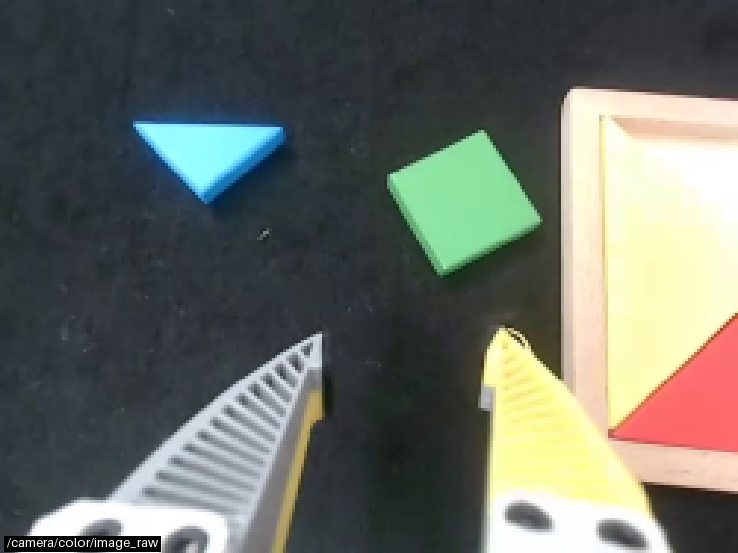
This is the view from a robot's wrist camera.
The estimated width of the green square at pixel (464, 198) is 3.6 cm.
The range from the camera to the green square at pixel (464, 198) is 15.9 cm.
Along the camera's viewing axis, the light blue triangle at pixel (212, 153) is 16.4 cm out.
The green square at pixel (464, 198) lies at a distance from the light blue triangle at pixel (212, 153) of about 7.9 cm.
